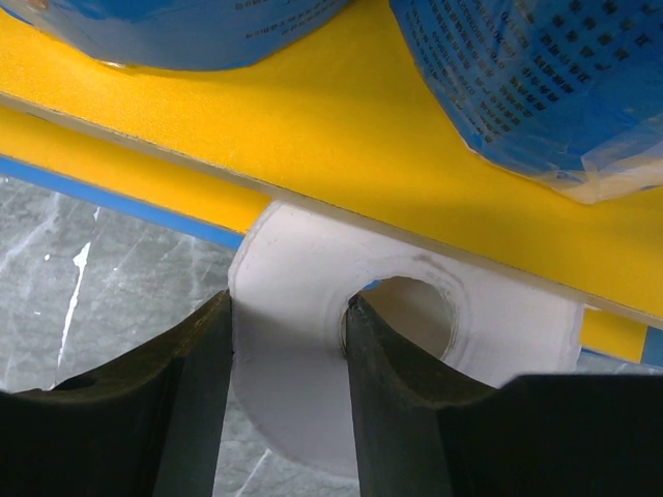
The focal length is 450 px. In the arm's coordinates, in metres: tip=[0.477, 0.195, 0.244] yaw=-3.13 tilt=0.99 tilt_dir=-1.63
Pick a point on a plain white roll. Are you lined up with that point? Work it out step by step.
Plain white roll: at (309, 259)
Going straight down, the gripper lands at: (289, 302)
Offset right in the image ≈ 0.005 m
Offset up in the image ≈ 0.014 m
Image right, in the arm's axes = (cos(yaw), sin(yaw)) = (cos(-3.13), sin(-3.13)) = (-1.000, -0.012)
Image up, in the arm's axes = (-sin(yaw), cos(yaw)) = (0.012, -1.000)
Move = offset right × image right + offset up × image up = 0.005 × (-1.000, -0.012) + 0.014 × (0.012, -1.000) = (-0.005, -0.014) m
New position = tip + move = (0.477, 0.195) + (-0.005, -0.014) = (0.472, 0.181) m
Length of the move = √((-0.005)² + (-0.014)²) = 0.015 m
Lined up (within 0.02 m)? 0.015 < 0.02, so yes
